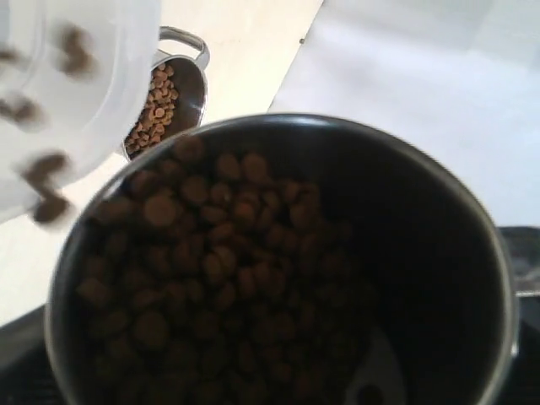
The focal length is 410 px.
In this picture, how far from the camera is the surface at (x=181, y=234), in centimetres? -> 10.6 centimetres.
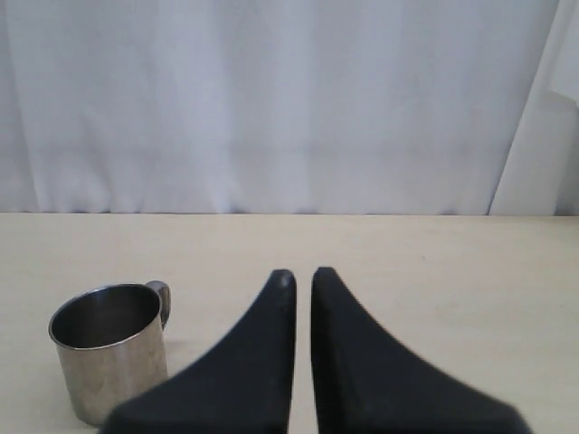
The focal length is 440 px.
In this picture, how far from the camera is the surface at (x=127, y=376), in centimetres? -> 34.4 centimetres.
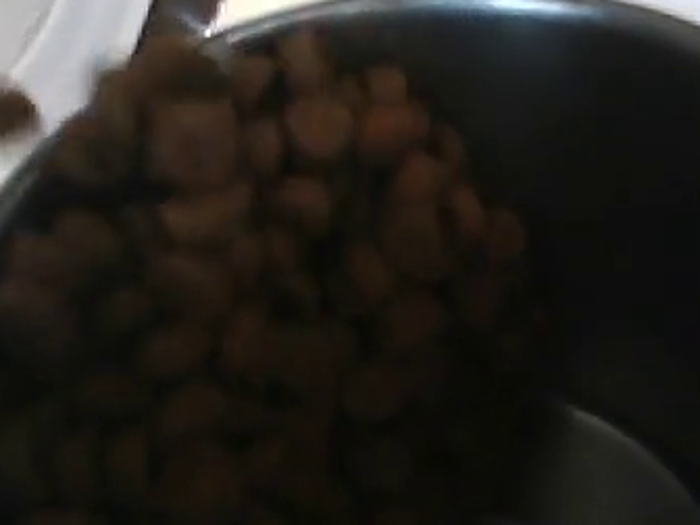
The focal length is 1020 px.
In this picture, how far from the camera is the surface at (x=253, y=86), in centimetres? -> 10.7 centimetres.
